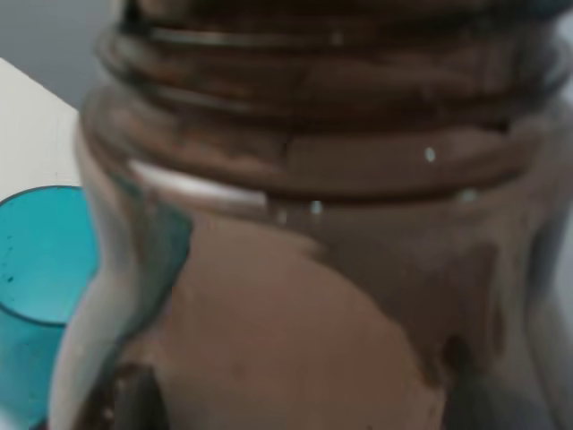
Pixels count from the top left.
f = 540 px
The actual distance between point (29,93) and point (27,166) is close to 69 millimeters.
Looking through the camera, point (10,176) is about 337 millimeters away.
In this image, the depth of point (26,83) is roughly 388 millimeters.
